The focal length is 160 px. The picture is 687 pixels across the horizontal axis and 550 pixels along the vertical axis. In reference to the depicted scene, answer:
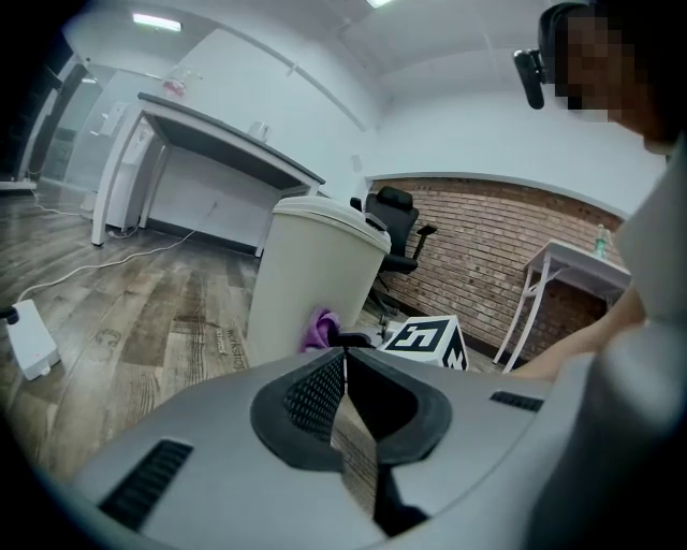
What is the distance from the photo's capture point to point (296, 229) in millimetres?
255

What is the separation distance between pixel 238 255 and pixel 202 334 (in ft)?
3.897

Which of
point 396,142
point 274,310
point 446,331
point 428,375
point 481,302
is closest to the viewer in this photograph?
point 428,375

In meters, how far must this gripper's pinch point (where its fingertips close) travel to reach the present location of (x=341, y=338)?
0.132

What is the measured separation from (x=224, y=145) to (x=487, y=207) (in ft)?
6.356

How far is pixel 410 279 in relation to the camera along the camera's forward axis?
1486 millimetres

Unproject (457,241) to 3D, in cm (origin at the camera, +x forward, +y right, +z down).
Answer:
(123.8, 98.4, -23.1)

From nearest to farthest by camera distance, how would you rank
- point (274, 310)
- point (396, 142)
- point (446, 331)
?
1. point (446, 331)
2. point (274, 310)
3. point (396, 142)

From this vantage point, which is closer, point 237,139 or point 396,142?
point 237,139

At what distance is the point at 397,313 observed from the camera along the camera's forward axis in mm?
1289

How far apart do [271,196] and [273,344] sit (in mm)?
1567

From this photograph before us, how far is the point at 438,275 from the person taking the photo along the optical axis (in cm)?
131.3

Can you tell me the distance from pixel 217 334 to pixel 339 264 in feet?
1.341

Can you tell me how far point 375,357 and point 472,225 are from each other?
1581mm

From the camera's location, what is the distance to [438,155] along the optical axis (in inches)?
52.20

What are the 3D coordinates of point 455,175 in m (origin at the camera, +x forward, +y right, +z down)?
(1.229, 1.040, -0.863)

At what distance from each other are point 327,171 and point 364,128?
948 mm

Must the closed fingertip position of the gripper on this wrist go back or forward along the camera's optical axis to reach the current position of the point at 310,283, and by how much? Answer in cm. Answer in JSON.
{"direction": "forward", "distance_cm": 14.6}

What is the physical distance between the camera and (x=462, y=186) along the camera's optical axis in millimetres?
1249

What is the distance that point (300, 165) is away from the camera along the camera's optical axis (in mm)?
852

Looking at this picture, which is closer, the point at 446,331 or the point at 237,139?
the point at 446,331

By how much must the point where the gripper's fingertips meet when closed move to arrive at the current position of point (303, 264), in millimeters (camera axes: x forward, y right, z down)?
(145, -73, -58)

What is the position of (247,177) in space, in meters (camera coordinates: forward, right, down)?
(1.254, -0.889, -0.827)

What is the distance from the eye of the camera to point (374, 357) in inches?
3.54

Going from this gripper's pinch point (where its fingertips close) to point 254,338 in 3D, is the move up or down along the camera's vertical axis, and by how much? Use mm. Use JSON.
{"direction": "down", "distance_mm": 120}

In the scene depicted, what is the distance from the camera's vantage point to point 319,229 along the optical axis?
23.9cm

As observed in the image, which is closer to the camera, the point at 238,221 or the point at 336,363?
the point at 336,363
